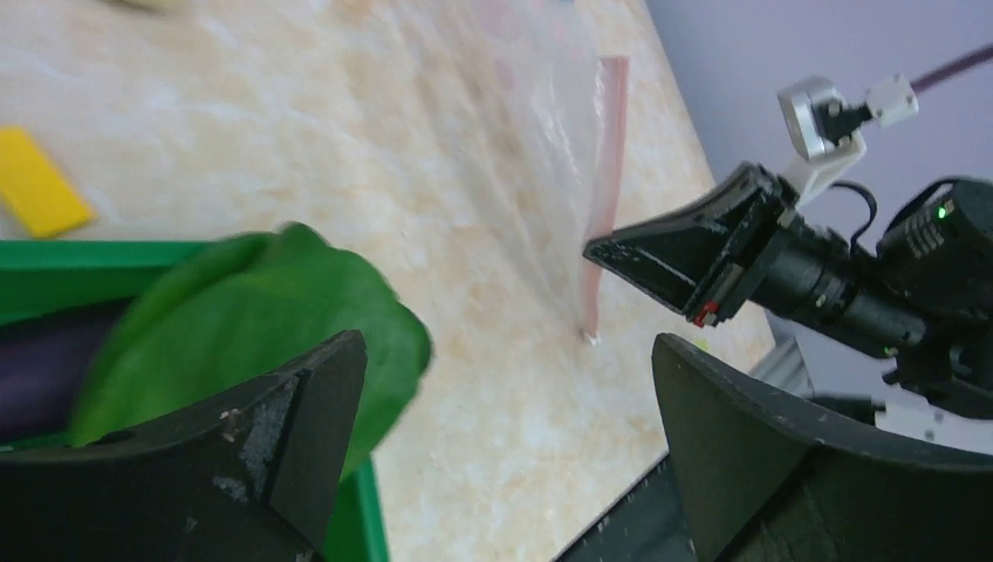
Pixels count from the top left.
Prompt: Scanning the image like a line of Arabic text, which would you come to first, the green light at (945, 207) or the bok choy at (258, 316)?
Response: The green light

Prompt: Suppose the image is mirrored across its horizontal midline. Is the green light at (945, 207) then left or right of centre?
Response: Right

Prompt: Is the pixel column number of the bok choy at (258, 316) higher than that of the image's centre column?
Response: No

Prompt: Suppose a haze effect is added that grows stronger toward the top of the picture; which of the bok choy at (258, 316) or the green light at (945, 207) looks hazier?
Response: The green light

